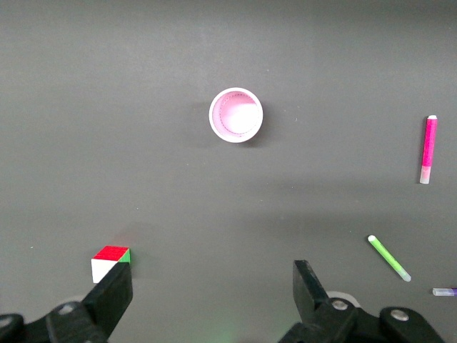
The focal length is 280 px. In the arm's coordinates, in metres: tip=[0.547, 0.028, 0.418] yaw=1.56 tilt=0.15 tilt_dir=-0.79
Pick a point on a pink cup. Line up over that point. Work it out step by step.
Pink cup: pixel (235, 115)
Spot straight below the gripper: (247, 165)
Offset right in the picture ≈ -0.020 m
Offset up in the picture ≈ 0.101 m
Picture right, in the arm's axes = (cos(yaw), sin(yaw)) = (cos(1.56), sin(1.56)) = (0.011, 1.000)
Picture up, in the arm's axes = (-sin(yaw), cos(yaw)) = (-1.000, 0.011)
Move = offset right * picture right + offset up * picture up = -0.020 * (0.011, 1.000) + 0.101 * (-1.000, 0.011) = (-0.101, -0.019) m
Goal = tip + move = (0.547, 0.028) + (-0.101, -0.019) = (0.446, 0.009) m
Distance to move = sqrt((-0.101)^2 + (-0.019)^2) = 0.103 m
Lined up to begin with (within 0.02 m)? 0.103 >= 0.02, so no
